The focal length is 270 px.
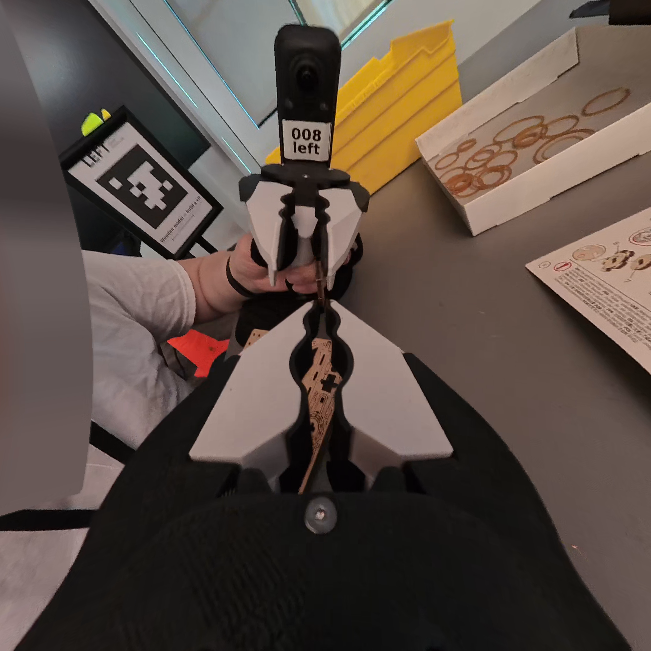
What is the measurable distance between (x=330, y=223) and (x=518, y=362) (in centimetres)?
13.8

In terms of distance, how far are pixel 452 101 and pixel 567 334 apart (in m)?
0.334

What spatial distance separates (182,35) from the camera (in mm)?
1956

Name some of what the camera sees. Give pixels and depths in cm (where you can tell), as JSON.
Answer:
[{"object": "instruction sheet", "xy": [606, 278], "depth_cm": 15.4}, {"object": "thin strip", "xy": [319, 281]}, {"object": "table", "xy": [475, 317], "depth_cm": 19.7}]

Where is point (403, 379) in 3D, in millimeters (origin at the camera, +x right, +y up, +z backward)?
(24, -17, -85)

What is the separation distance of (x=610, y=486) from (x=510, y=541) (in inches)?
4.47

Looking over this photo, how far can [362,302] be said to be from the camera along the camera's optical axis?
280 millimetres

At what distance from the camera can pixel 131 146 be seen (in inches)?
27.14

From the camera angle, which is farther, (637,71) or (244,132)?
(244,132)

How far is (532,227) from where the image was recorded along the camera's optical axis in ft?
0.693

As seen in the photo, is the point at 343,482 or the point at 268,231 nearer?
the point at 268,231

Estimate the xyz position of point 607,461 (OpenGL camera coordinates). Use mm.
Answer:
(124, -60, -120)

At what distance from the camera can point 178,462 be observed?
0.063 meters

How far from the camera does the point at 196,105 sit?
7.031 ft

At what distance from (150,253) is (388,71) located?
1729 millimetres

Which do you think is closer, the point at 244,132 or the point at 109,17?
the point at 109,17

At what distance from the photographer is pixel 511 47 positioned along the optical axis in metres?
0.406

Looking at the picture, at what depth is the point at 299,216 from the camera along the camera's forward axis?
0.216 metres
